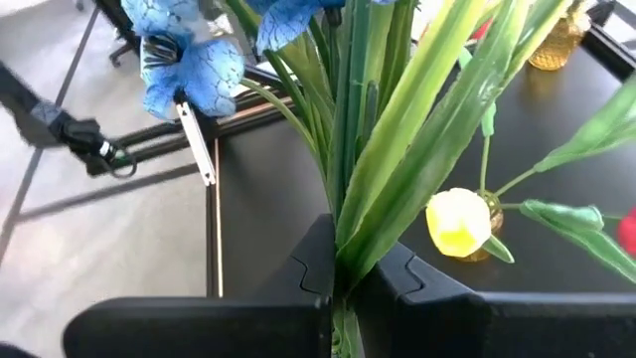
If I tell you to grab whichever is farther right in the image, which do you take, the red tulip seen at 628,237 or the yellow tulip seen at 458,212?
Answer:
the red tulip
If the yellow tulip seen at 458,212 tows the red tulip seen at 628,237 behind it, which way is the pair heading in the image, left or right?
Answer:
left
